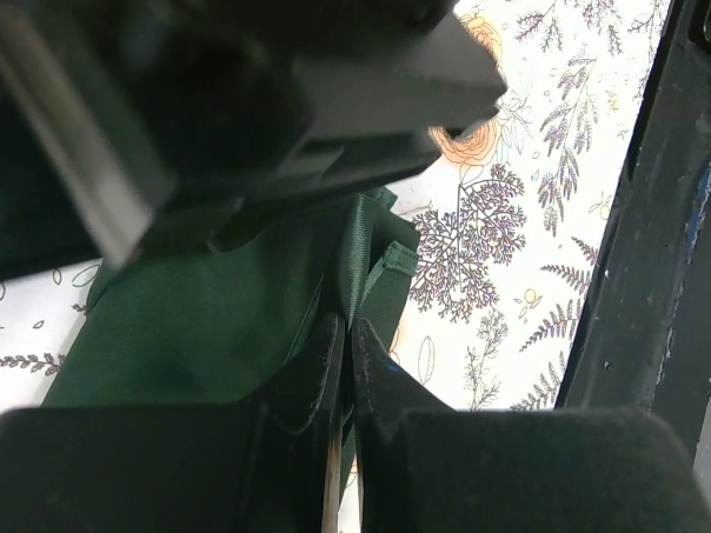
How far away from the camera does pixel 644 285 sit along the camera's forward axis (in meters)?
0.271

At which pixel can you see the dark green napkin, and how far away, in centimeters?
(210, 326), 16.1 centimeters

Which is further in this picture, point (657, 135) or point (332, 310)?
point (657, 135)

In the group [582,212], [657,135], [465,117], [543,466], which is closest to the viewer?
[543,466]

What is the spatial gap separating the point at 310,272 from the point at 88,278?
7.5 cm

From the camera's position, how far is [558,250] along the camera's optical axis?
24.1 centimetres

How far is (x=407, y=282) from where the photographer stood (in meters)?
0.191

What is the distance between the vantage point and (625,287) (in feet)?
0.866

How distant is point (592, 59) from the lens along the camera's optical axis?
0.841ft

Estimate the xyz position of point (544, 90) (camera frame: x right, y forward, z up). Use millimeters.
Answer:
(98, 240, 92)

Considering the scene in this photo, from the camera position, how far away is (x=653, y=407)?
0.270 meters

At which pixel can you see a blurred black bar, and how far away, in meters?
(644, 220), 0.272 meters

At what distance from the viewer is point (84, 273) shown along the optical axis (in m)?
0.149

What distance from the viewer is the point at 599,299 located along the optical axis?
25.5cm

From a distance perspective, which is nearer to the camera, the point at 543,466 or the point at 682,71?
the point at 543,466

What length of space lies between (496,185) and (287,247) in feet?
0.365

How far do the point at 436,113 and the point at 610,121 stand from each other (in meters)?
0.237

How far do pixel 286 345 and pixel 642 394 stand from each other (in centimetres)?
22.1

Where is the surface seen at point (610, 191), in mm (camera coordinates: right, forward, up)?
(144, 259, 42)
